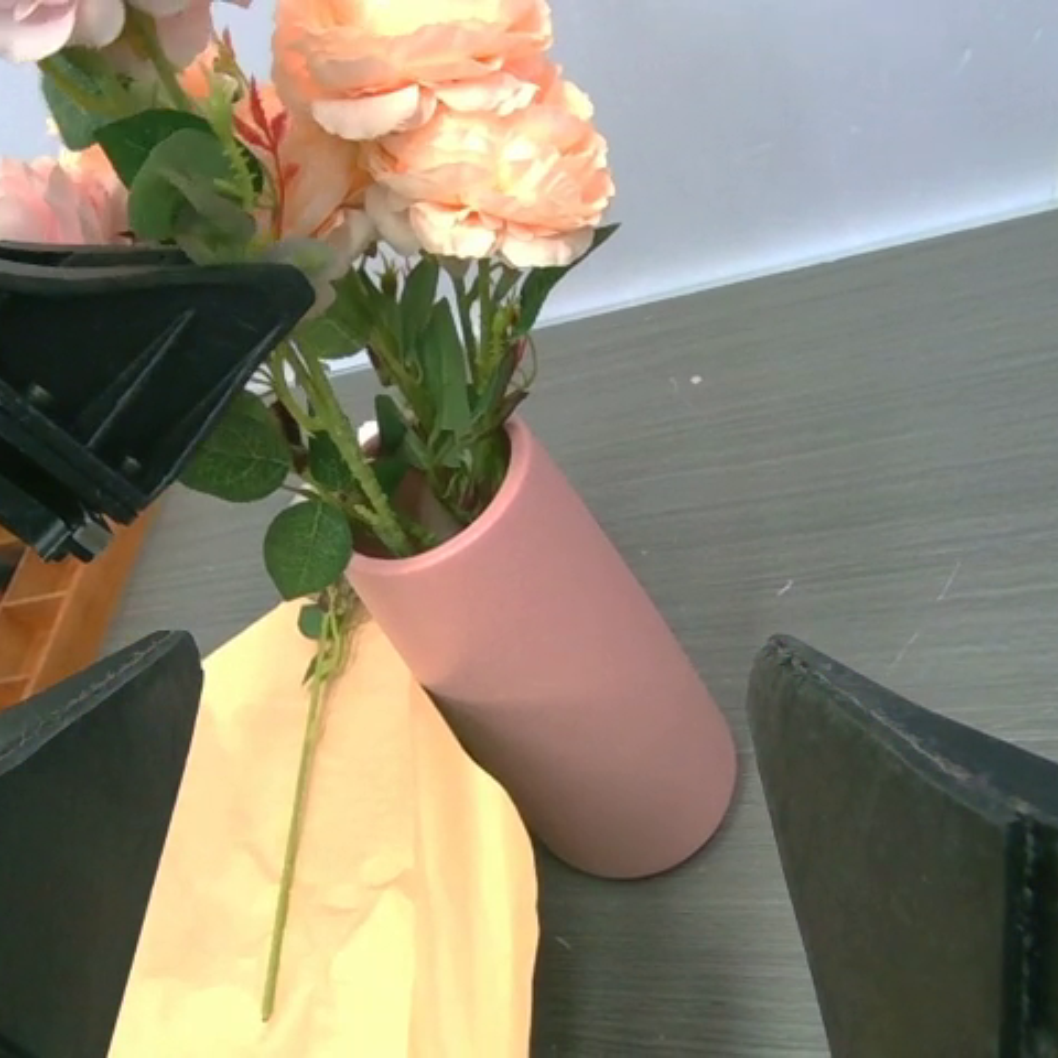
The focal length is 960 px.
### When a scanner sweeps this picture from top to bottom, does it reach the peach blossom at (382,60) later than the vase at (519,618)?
no

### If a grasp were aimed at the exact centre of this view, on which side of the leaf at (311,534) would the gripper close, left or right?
right

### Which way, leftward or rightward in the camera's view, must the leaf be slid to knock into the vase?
rightward

